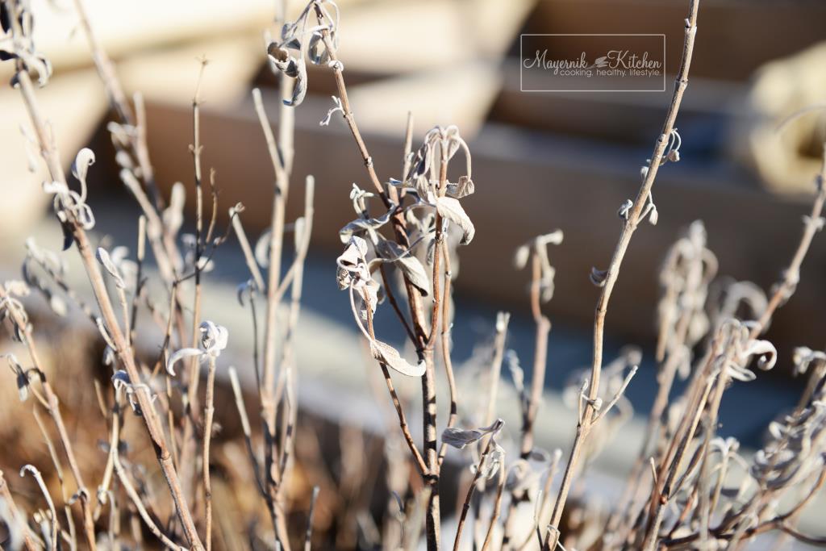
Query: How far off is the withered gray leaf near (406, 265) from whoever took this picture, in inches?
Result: Roughly 20.6 in from the viewpoint.
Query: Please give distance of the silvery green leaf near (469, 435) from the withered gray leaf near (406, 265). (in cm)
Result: They're about 9.0 cm apart.
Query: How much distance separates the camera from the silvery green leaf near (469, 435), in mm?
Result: About 547 mm from the camera.
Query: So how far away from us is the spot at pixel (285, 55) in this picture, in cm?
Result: It's 53.5 cm away.
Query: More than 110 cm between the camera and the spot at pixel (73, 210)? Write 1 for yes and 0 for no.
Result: 0
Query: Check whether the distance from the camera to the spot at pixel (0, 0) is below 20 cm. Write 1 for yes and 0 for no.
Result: 0
